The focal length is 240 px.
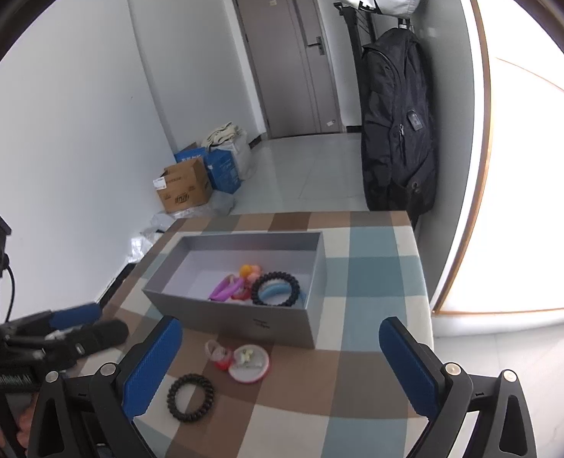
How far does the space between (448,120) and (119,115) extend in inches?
52.85

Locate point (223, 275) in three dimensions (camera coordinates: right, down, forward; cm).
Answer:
(-7.8, 6.1, 30.3)

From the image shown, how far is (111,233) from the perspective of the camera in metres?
0.936

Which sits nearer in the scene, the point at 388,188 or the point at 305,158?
the point at 388,188

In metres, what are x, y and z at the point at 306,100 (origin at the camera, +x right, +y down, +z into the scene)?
(0.256, -1.355, 2.223)

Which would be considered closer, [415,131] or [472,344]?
[415,131]

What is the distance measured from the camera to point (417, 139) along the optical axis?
0.380 meters

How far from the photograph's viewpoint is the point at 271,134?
2.569 m

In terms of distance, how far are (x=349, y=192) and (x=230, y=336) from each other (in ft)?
3.860

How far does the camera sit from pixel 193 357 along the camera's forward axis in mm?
207

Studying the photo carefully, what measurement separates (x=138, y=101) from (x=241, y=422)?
1.460 m

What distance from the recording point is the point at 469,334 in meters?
0.474

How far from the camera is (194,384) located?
180 mm

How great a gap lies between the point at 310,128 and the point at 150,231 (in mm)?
1966

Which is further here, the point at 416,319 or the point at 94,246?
the point at 94,246

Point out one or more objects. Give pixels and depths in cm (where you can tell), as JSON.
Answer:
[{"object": "checkered table", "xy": [371, 366], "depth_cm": 16.6}, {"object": "black backpack", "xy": [398, 125], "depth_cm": 37.3}, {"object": "grey open box", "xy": [237, 320], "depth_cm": 19.3}, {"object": "black coil ring", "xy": [190, 398]}]

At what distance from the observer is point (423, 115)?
35.4 centimetres

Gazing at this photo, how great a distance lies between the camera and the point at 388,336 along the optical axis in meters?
0.089
